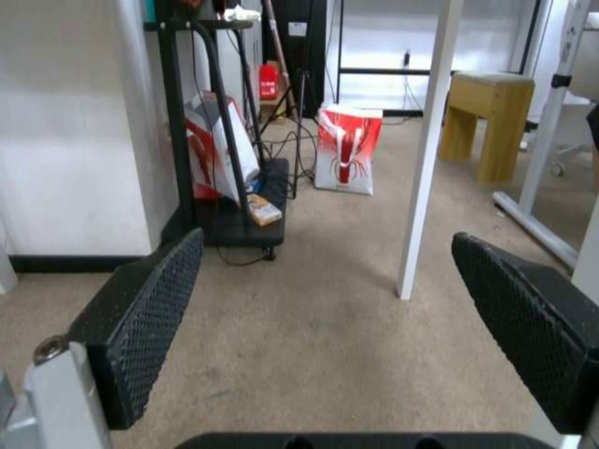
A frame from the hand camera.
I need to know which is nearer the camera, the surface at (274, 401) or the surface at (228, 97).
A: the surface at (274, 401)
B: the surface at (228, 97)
A
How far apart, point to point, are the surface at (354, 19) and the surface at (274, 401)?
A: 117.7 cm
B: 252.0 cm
B
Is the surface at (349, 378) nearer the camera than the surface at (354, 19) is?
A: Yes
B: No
A
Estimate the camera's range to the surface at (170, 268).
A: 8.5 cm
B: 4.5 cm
A
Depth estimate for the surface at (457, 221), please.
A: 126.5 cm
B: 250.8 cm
A
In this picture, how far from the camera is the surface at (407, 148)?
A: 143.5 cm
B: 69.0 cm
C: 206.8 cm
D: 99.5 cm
C
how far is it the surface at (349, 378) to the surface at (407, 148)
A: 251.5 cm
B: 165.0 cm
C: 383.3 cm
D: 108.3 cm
B
